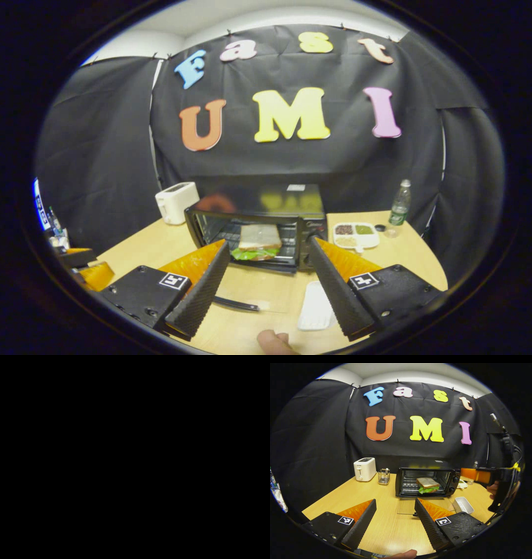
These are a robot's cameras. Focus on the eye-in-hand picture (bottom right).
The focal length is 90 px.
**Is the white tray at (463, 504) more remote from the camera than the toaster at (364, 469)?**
No

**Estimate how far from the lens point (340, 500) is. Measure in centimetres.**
About 32.4 centimetres.

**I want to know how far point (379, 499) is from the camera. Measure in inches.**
15.7 inches from the camera.

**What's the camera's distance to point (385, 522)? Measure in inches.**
9.8 inches, roughly.

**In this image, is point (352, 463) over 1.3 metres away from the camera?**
No

